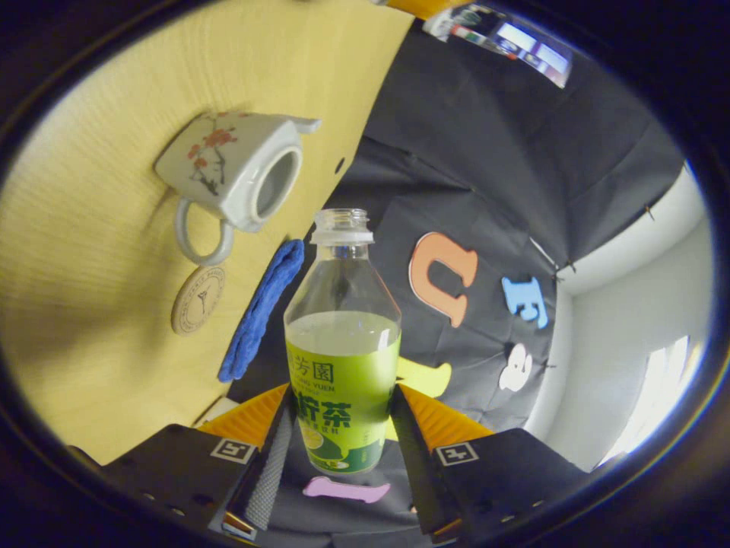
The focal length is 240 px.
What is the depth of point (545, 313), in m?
1.073
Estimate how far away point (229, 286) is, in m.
0.344
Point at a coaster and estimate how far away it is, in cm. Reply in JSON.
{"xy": [199, 294], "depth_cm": 23.3}
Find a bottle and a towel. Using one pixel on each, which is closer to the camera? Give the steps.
Bottle: at (341, 318), depth ≈ 10.7 cm
Towel: at (287, 259), depth ≈ 54.9 cm
Depths: 10.7 < 54.9
Closer: bottle
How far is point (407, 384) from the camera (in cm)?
69.2
